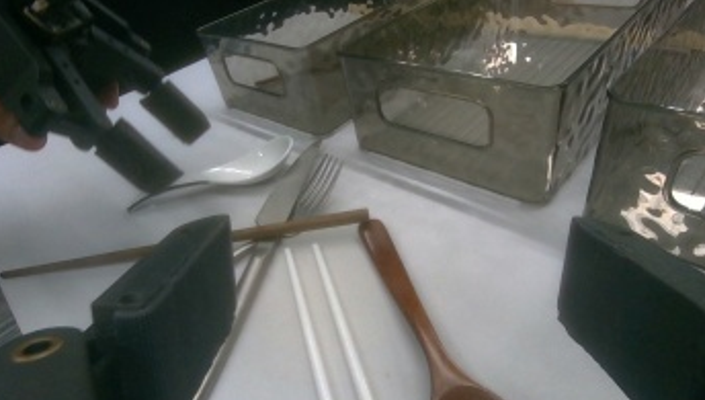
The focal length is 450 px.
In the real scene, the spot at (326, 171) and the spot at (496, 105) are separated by 13.7 centimeters, point to point.
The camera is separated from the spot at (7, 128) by 24.7 centimeters.
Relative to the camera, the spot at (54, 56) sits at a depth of 22.3 centimeters.
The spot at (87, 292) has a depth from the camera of 27.1 centimeters.
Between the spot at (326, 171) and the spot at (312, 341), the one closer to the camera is the spot at (312, 341).
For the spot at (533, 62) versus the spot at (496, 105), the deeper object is the spot at (533, 62).
